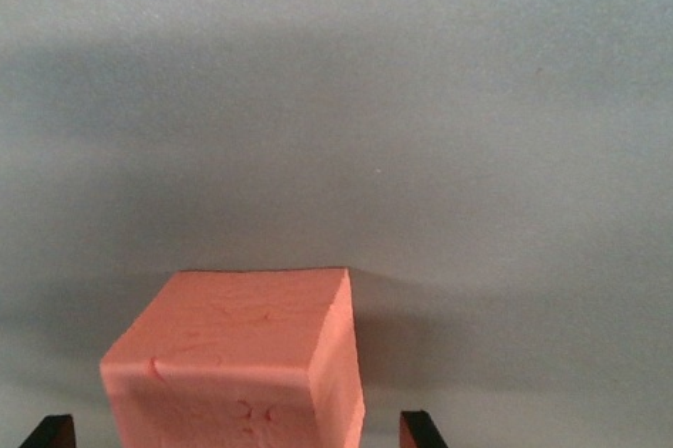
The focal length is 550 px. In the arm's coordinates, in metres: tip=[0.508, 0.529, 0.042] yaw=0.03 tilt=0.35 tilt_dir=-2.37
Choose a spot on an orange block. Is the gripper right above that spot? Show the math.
Orange block: at (244, 398)
Spot straight below the gripper: (239, 423)
Error right in the picture ≈ 0.009 m
Error up in the picture ≈ 0.027 m
Picture right, in the arm's axes = (cos(yaw), sin(yaw)) = (cos(0.03), sin(0.03)) = (1.000, 0.030)
Picture up, in the arm's axes = (-sin(yaw), cos(yaw)) = (-0.030, 1.000)
Move = error right * picture right + error up * picture up = 0.009 * (1.000, 0.030) + 0.027 * (-0.030, 1.000) = (0.008, 0.027) m
Goal = tip + move = (0.508, 0.529) + (0.008, 0.027) = (0.516, 0.556) m
Length of the move = sqrt(0.008^2 + 0.027^2) = 0.028 m
Lined up (within 0.02 m)? 0.028 >= 0.02, so no
